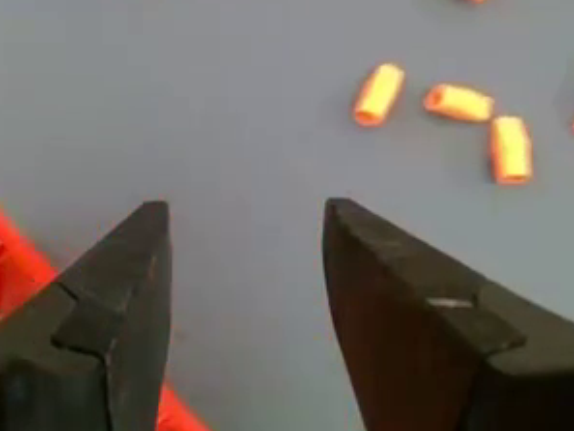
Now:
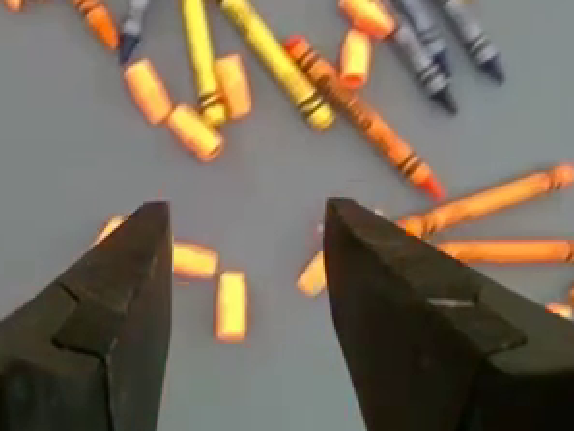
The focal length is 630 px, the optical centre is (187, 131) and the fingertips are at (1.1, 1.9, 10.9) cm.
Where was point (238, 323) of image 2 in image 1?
[521, 165]
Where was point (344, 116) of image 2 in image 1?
out of view
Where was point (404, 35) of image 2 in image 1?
out of view
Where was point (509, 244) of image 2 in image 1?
out of view
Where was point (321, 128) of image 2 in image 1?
out of view
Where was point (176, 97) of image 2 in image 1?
out of view
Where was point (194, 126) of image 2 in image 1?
out of view
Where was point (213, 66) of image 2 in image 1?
out of view
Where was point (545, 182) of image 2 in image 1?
out of view
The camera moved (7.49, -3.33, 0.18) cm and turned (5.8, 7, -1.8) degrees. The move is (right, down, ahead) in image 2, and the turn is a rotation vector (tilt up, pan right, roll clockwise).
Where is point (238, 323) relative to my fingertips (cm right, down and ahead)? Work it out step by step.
Match in image 1: (521, 165)
Lens distortion: small
With the camera's turn undone = (521, 165) rotated by (-5.8, -7, 1.8) degrees = (429, 235)
Shift in x = 429 − 238 = 191 px
Pixels from centre = 429 − 187 = 242 px
Depth = (focal length × move right − pixels from centre × move ahead) / shift = (630 × 7.49 − 242 × 0.18) / 191 = (4718.7 − 43.56) / 191 = 4675.14 / 191 = 24.5 cm
Right of the camera = (x − centre x) × depth / focal length = (238 − 187) × 24.5 / 630 = 2.0 cm
Down from the camera = (y − centre y) × depth / focal length = (323 − 131) × 24.5 / 630 = 7.5 cm
From the fingertips = (right, down, depth) − fingertips = (2.0, 7.5, 24.5) − (1.1, 1.9, 10.9) = (0.9, 5.6, 13.6) cm
Would closing now pinch that exact spot? no
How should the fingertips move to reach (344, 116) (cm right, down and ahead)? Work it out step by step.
Match in image 1: out of view, so can't triangulate
Estimated depth ≈ 26.8 cm
Right of the camera = (x − centre x) × depth / focal length = (344 − 187) × 26.8 / 630 = 6.7 cm
Down from the camera = (y − centre y) × depth / focal length = (116 − 131) × 26.8 / 630 = -0.6 cm
From the fingertips = (right, down, depth) − fingertips = (6.7, -0.6, 26.8) − (1.1, 1.9, 10.9) = (5.6, -2.5, 15.9) cm
Would closing now pinch that exact spot? no
